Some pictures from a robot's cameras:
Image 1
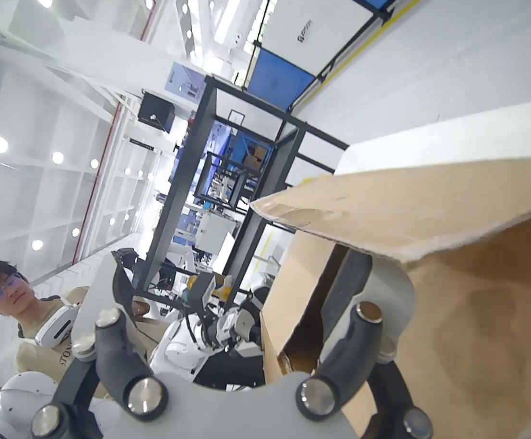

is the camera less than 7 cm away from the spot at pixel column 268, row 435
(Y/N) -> Y.
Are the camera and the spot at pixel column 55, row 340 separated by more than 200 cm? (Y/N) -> N.
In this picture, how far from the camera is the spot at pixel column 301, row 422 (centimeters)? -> 5.2
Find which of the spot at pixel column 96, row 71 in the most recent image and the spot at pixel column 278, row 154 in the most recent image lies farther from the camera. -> spot at pixel column 96, row 71 in the most recent image
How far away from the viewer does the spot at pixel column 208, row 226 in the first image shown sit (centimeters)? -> 313.4
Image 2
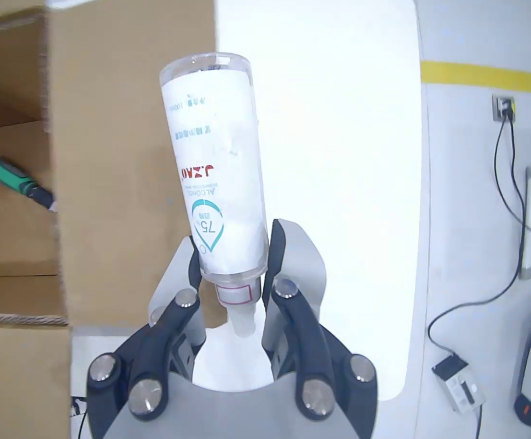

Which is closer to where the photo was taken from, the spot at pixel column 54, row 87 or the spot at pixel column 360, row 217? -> spot at pixel column 54, row 87
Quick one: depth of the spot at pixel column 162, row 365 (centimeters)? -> 6.0
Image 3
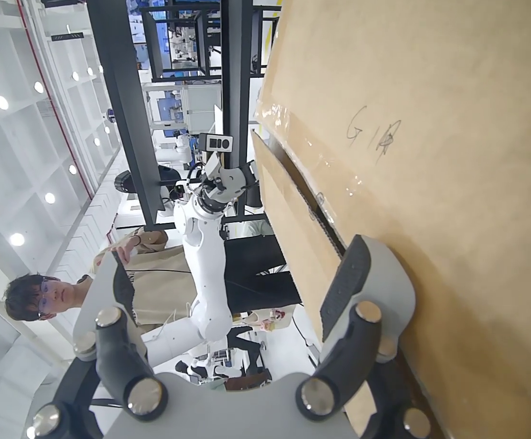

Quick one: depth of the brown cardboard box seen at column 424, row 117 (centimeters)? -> 9.0
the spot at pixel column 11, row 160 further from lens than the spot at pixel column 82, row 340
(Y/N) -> Y.
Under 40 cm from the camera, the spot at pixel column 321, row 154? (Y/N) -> Y.
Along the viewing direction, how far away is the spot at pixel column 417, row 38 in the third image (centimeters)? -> 9.1
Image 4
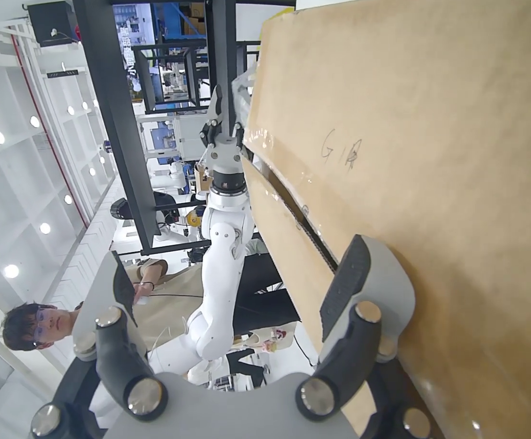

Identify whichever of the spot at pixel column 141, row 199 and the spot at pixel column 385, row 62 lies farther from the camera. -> spot at pixel column 141, row 199
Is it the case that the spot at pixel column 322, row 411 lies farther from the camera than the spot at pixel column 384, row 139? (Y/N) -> N.
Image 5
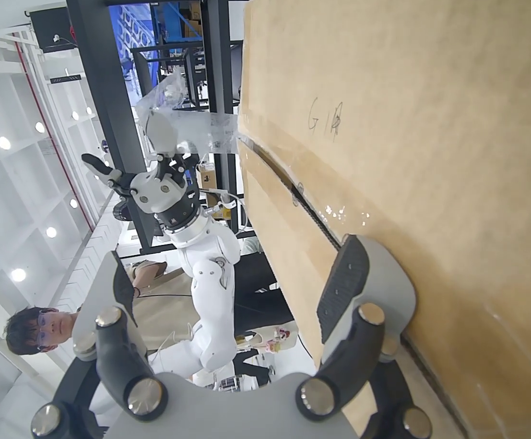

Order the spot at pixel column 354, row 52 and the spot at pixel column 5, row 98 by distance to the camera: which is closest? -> spot at pixel column 354, row 52
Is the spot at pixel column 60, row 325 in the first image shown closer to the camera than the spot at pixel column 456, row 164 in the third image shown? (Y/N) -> N.
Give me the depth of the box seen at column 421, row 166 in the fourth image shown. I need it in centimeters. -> 8.6
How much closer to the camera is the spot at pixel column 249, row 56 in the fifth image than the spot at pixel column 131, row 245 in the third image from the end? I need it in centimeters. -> 74.1
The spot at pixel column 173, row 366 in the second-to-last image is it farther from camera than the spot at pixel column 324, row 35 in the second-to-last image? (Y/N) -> Y.
